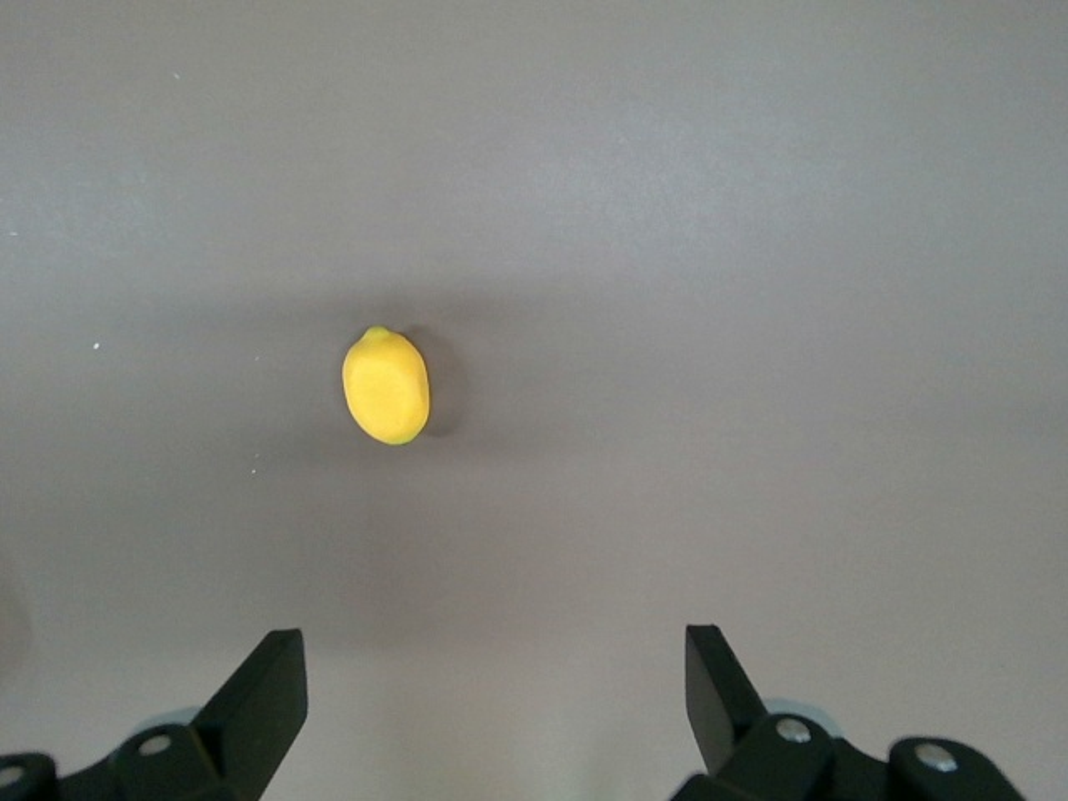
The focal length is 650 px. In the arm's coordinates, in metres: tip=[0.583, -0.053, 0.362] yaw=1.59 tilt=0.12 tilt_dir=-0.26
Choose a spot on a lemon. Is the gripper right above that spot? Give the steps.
Lemon: pixel (384, 371)
Going straight down, the gripper lands at: (535, 371)
Gap right in the picture ≈ -0.108 m
Gap up in the picture ≈ 0.010 m
Picture right, in the arm's axes = (cos(yaw), sin(yaw)) = (cos(1.59), sin(1.59)) = (-0.019, 1.000)
Picture up, in the arm's axes = (-sin(yaw), cos(yaw)) = (-1.000, -0.019)
Move = gap right × picture right + gap up × picture up = -0.108 × (-0.019, 1.000) + 0.010 × (-1.000, -0.019) = (-0.008, -0.108) m
Target = tip + move = (0.583, -0.053) + (-0.008, -0.108) = (0.575, -0.161) m
Distance to move = √((-0.008)² + (-0.108)²) = 0.108 m
Lined up (within 0.02 m)? 0.108 ≥ 0.02, so no
